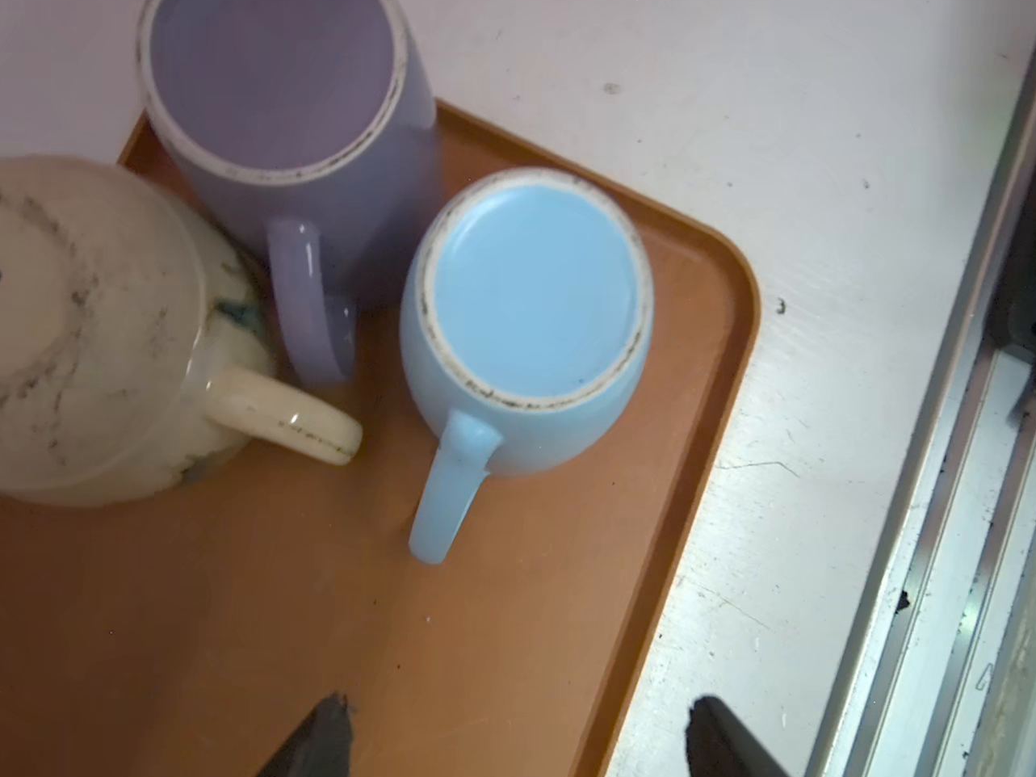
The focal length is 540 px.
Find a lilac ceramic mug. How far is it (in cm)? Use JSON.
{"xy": [276, 58], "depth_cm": 15.0}
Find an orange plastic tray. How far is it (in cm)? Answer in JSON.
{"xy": [119, 663], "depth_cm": 21.1}
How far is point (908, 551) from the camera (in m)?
0.240
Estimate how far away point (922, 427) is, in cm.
24.6
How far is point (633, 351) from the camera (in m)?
0.131
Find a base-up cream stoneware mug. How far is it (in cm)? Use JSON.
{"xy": [17, 312], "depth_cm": 13.6}
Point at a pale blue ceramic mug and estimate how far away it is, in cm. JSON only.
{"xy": [533, 283], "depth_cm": 13.2}
